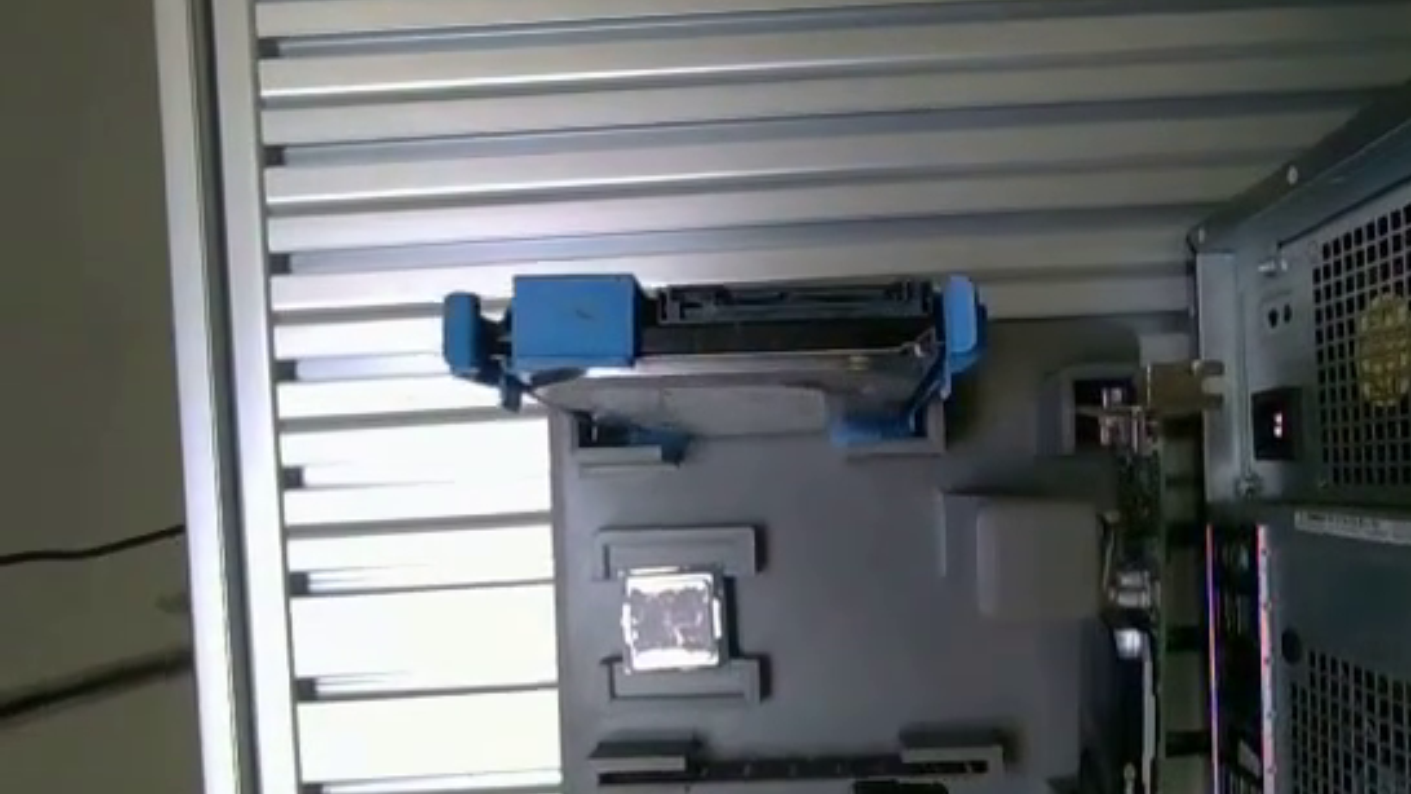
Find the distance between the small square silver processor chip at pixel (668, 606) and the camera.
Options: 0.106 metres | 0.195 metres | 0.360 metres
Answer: 0.360 metres
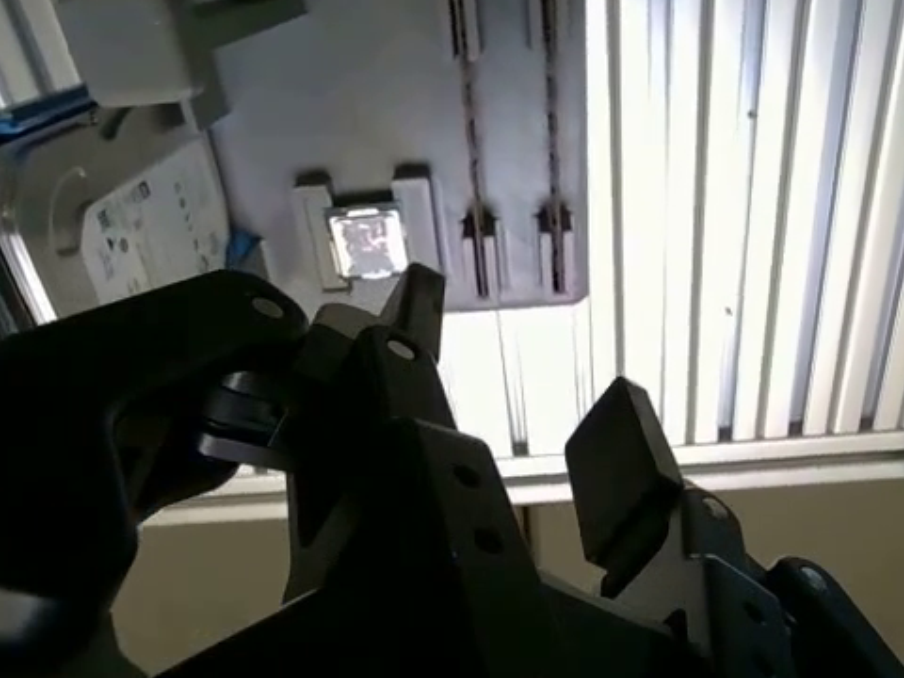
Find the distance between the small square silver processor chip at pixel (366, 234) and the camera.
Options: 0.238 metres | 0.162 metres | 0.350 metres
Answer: 0.350 metres
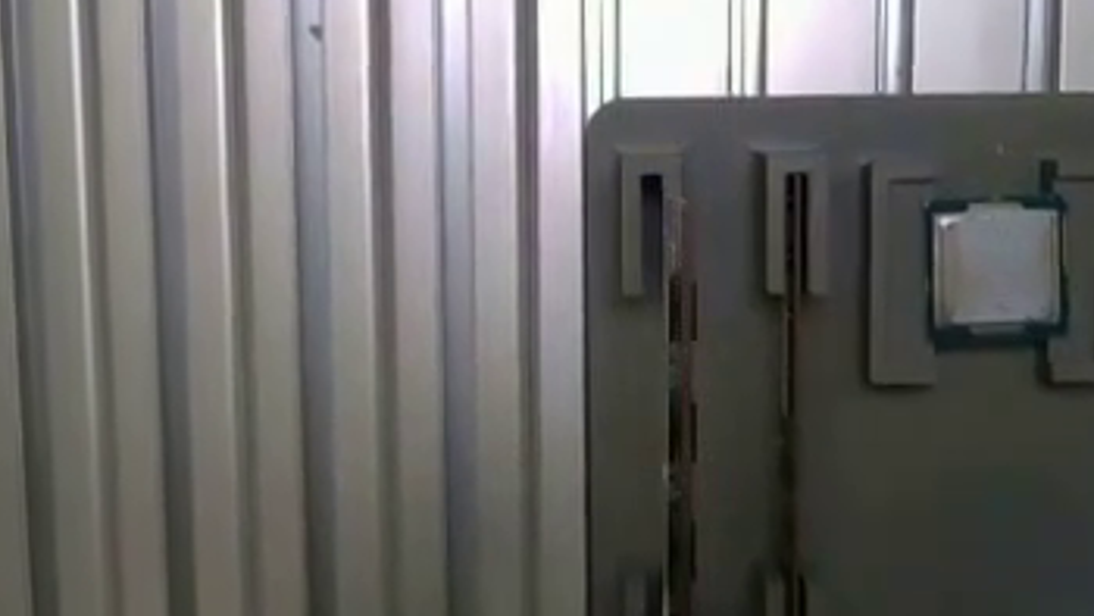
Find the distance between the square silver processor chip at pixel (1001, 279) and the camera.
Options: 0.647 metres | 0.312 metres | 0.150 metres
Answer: 0.312 metres
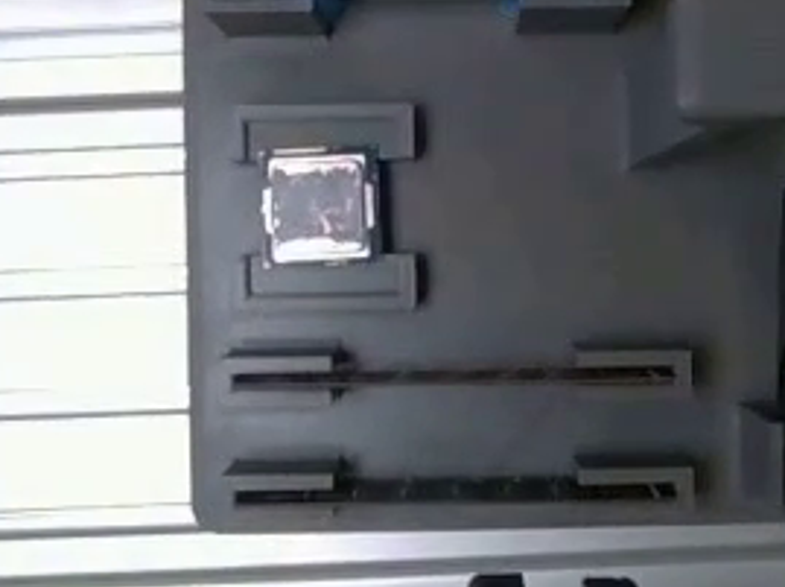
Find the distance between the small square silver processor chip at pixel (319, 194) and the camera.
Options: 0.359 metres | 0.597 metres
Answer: 0.359 metres
